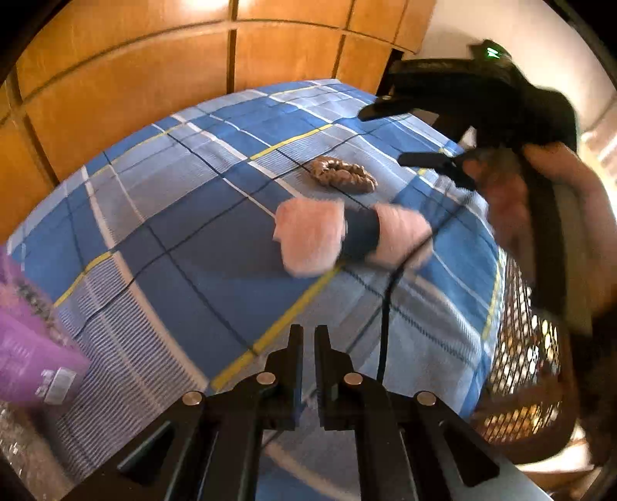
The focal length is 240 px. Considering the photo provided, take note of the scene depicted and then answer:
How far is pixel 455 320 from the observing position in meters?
0.178

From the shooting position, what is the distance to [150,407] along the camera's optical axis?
111 millimetres

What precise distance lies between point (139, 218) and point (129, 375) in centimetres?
14.9

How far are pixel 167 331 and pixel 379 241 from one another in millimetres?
175

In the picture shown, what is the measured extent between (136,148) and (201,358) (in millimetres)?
308

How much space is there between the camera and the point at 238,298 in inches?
6.61

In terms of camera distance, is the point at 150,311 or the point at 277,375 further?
the point at 150,311

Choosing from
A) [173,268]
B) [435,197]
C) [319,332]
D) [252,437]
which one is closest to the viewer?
[252,437]

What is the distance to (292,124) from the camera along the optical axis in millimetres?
315

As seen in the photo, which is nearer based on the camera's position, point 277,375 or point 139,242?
point 277,375

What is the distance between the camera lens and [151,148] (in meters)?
0.245

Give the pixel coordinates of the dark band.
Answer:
[349, 237]

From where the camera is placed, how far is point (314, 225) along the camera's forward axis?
16.4 cm

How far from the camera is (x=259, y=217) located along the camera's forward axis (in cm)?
21.2

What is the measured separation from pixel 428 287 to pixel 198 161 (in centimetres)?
28.4

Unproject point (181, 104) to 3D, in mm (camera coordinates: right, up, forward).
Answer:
(-236, 309, 317)

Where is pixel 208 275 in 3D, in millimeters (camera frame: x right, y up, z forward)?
(-77, -5, 174)

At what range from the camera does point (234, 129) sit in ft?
0.941
